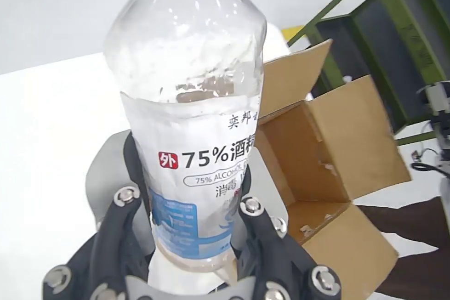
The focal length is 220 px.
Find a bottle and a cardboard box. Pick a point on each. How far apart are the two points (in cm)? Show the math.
Bottle: at (183, 49), depth ~ 6.6 cm
Cardboard box: at (327, 150), depth ~ 44.9 cm
Offset across the image ~ 28.5 cm
Depth offset = 44.9 - 6.6 = 38.3 cm
Total distance = sqrt(offset across the image**2 + depth offset**2) = sqrt(28.5**2 + 38.3**2) = 47.7 cm
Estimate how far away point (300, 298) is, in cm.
6.9
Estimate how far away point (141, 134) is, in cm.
8.7
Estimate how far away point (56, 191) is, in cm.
42.2
